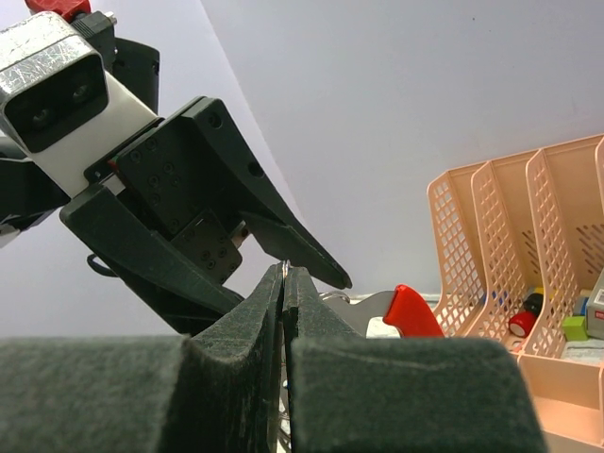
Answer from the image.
Of the two, the spot at column 299, row 324 and the spot at column 415, row 286, the farther is the spot at column 415, row 286.
The distance between the lens and the spot at column 567, row 275 is 57.2 centimeters.
Of the spot at column 445, row 119 and the spot at column 120, row 240, nearest the camera position is the spot at column 120, row 240.
Between the spot at column 426, row 262 and the spot at column 188, row 275, the one that comes first in depth is the spot at column 188, row 275.
